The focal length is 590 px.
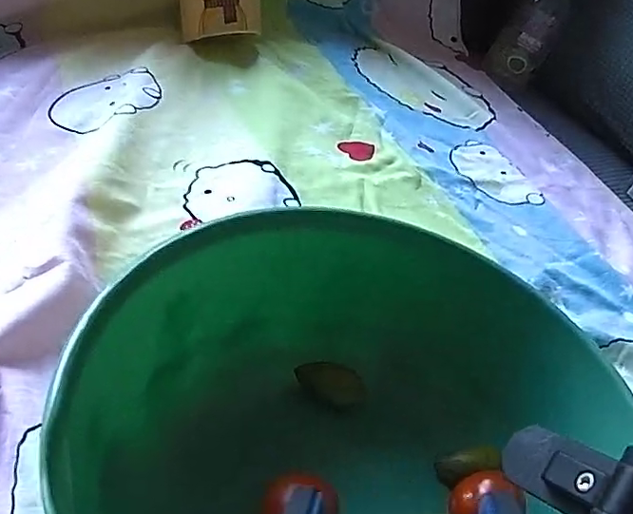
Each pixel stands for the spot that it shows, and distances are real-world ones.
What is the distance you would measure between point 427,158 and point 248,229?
25.5 centimetres

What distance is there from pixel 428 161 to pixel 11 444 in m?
0.340

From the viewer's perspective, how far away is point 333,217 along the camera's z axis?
22.2 centimetres

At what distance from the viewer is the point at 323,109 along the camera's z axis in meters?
0.431

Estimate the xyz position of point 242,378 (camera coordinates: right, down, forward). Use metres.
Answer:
(-0.031, 0.049, 0.237)

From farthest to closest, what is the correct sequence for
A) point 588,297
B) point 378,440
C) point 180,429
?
point 588,297 → point 378,440 → point 180,429

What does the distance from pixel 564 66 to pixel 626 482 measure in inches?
26.14

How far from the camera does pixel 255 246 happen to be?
0.701ft

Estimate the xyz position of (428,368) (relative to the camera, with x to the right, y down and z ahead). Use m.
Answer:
(0.049, 0.049, 0.250)

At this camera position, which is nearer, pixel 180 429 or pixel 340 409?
pixel 180 429

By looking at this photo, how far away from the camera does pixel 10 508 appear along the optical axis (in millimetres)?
164

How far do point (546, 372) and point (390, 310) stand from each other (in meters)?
0.071

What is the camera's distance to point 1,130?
32.4 cm

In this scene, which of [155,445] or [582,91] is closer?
[155,445]

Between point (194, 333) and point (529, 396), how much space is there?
140 mm

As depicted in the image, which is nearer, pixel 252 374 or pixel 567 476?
pixel 567 476

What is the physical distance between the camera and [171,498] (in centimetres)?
19.4

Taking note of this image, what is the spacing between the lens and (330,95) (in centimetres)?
45.5

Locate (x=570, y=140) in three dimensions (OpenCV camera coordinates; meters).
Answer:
(0.276, -0.139, 0.601)

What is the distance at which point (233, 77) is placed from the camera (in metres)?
0.434

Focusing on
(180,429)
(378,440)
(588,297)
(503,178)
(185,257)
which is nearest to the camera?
(185,257)

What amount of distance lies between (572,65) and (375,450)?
0.575m

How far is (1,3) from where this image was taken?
0.398 m
